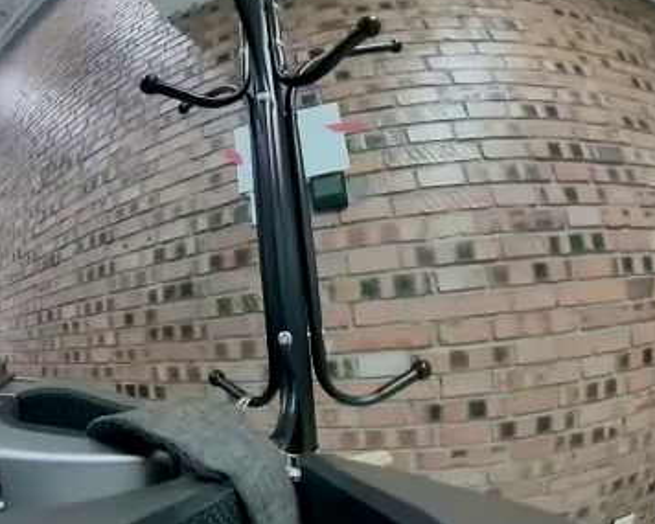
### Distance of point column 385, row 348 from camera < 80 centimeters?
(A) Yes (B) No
(A) Yes

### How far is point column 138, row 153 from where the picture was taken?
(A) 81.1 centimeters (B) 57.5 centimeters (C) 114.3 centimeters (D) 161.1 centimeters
(A) 81.1 centimeters

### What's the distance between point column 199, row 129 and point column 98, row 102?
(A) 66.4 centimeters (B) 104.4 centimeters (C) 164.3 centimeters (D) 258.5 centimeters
(A) 66.4 centimeters

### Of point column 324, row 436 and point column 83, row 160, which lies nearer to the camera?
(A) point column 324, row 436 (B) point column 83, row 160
(A) point column 324, row 436

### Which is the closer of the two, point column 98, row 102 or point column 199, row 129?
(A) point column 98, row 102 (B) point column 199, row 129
(B) point column 199, row 129

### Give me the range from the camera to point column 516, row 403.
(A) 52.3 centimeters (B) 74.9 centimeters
(A) 52.3 centimeters

